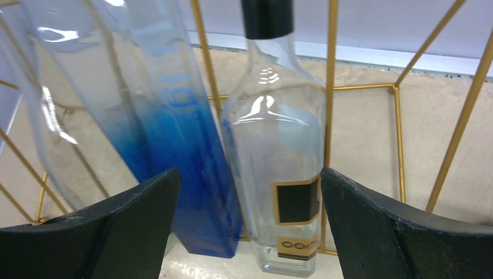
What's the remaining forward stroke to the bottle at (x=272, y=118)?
32 mm
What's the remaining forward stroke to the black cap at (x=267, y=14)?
57 mm
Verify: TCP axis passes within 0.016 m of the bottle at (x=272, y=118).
no
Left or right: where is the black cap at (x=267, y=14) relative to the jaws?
right
